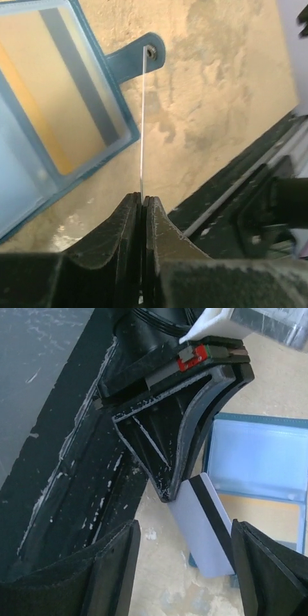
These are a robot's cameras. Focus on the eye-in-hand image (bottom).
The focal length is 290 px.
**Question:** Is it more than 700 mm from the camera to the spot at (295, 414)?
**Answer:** Nope

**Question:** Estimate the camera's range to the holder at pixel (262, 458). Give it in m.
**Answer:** Approximately 0.274 m

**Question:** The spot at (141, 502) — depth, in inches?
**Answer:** Approximately 11.8 in

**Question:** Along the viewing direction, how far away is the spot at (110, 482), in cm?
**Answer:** Approximately 31.1 cm

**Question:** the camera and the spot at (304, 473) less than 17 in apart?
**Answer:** Yep

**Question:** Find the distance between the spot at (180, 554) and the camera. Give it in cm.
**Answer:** Approximately 27.6 cm

